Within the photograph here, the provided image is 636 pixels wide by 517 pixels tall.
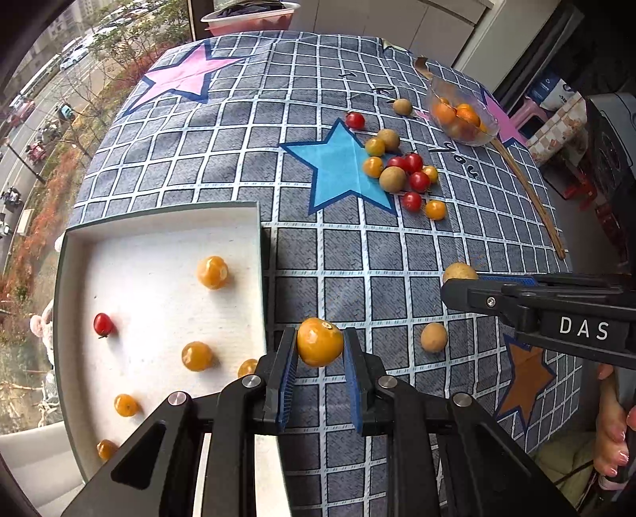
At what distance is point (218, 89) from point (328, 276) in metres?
0.302

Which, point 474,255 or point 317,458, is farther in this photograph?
point 474,255

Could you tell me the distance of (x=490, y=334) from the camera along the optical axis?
215 millimetres

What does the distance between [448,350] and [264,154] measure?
266mm

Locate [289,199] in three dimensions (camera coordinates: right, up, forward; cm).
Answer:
(-3.0, 6.8, 22.0)

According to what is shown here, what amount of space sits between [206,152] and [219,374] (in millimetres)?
221

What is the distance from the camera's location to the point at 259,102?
0.797 ft

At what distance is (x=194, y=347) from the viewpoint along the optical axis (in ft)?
0.512

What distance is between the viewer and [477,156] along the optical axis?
0.289 meters

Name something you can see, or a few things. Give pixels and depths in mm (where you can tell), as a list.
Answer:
- orange fruit (320, 342): 110 mm
- red tomato (102, 324)
- white tray (159, 223): 179 mm

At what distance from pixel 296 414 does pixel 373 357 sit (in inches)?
4.50

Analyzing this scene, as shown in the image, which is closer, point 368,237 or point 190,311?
point 190,311

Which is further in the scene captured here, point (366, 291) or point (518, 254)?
point (518, 254)

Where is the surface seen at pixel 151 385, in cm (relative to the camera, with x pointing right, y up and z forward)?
(-14.2, -9.5, 15.3)

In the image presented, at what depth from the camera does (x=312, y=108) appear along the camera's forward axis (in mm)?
259

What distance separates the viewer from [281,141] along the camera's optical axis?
0.769ft

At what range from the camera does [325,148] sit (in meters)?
0.243

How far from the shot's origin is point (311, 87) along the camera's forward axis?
273mm
